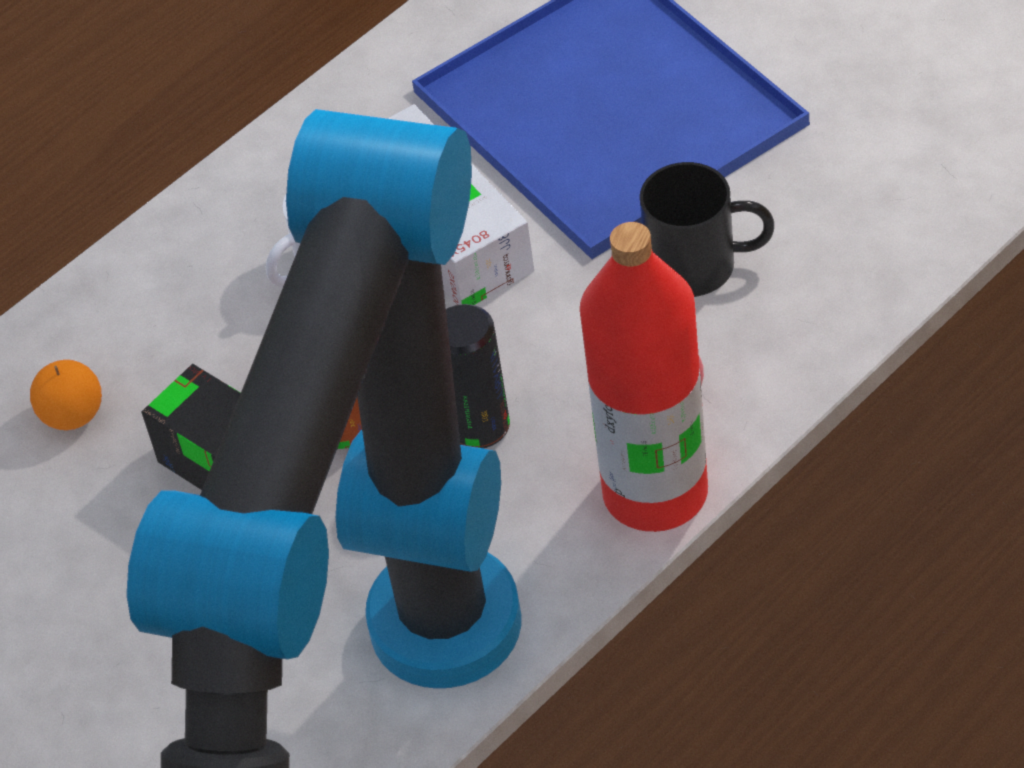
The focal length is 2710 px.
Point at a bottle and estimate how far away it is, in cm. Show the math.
Position in the image: (645, 386)
Edges: (588, 383), (699, 370)
Span in pixels = √((699 - 588)² + (383 - 370)²) = 112 px
Physical span ≈ 8.7 cm
Distance from the camera = focal length × physical span / span in pixels = 2710 × 8.7 / 112 = 210.5 cm
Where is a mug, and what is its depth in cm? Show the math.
Position in the image: (697, 223)
Edges: (654, 172), (733, 256)
Span in pixels = √((733 - 654)² + (256 - 172)²) = 115 px
Physical span ≈ 10.1 cm
Distance from the camera = focal length × physical span / span in pixels = 2710 × 10.1 / 115 = 238.0 cm
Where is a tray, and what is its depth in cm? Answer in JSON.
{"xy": [606, 106], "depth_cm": 252.0}
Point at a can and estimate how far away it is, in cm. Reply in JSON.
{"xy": [477, 376], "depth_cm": 220.7}
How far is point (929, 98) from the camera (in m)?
2.49
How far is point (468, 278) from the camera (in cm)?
235.6
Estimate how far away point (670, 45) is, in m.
2.56
